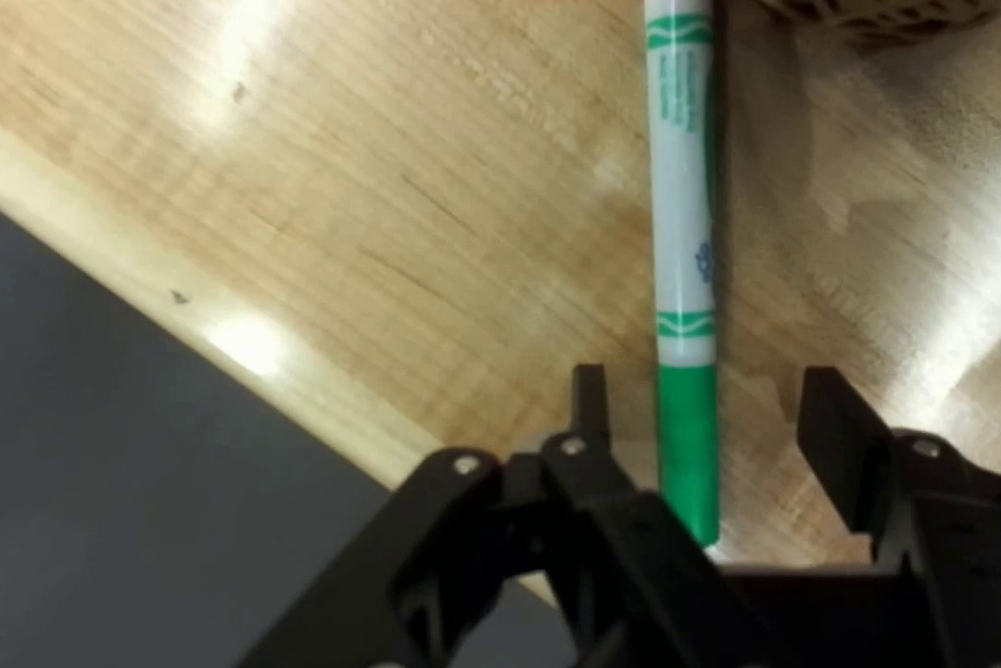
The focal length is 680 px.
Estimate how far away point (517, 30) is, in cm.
16.9
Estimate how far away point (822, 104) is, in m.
0.168
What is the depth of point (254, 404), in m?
0.191
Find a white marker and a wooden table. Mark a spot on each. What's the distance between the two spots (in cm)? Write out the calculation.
White marker: at (682, 213), depth: about 15.9 cm
Wooden table: at (409, 213), depth: about 17.7 cm
Gap across the image: about 6.9 cm
Depth gap = 17.7 - 15.9 = 1.8 cm
Total distance = sqrt(gap across the image^2 + depth gap^2) = sqrt(6.9^2 + 1.8^2) = 7.1 cm
